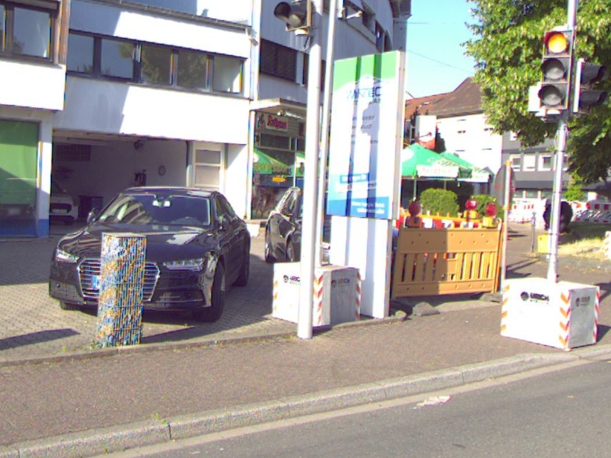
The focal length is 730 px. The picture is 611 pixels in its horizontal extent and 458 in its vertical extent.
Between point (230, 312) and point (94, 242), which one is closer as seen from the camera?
point (94, 242)

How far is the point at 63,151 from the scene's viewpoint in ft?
85.6

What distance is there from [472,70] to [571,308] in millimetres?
11067

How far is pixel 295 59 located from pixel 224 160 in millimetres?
4298

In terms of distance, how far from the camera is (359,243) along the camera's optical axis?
361 inches

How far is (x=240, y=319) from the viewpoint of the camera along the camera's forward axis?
8074mm

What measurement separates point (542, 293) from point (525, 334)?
19.6 inches

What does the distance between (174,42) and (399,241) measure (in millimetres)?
11955

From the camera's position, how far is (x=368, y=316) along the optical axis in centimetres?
857

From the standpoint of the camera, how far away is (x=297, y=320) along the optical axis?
7.53 m

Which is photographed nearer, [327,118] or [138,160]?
[327,118]

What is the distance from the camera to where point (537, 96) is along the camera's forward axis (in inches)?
335

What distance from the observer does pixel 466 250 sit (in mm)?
11179

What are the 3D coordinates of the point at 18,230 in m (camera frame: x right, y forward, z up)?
(-6.95, 17.00, -0.07)

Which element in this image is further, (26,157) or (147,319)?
(26,157)

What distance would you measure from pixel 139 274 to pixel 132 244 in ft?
3.47

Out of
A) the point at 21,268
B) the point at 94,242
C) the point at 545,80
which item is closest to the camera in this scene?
the point at 94,242

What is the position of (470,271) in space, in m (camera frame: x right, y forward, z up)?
(2.32, 11.31, -0.58)

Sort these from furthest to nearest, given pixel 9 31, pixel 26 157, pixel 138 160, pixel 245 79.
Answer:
pixel 138 160
pixel 245 79
pixel 9 31
pixel 26 157

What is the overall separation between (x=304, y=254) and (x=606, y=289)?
6.14m

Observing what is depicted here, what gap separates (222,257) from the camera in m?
8.63

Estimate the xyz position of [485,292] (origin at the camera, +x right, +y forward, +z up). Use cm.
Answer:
(256, 1149, -89)

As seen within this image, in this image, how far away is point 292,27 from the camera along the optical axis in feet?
23.8
